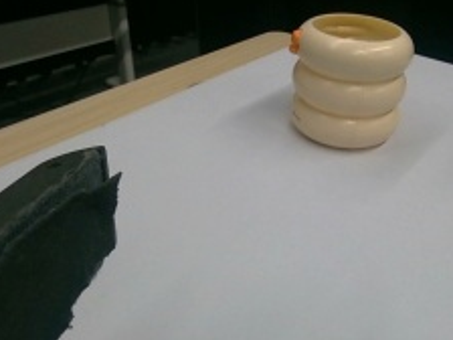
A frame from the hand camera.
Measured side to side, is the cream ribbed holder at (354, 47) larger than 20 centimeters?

no

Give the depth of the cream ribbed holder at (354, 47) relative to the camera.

Its depth is about 13.6 inches.

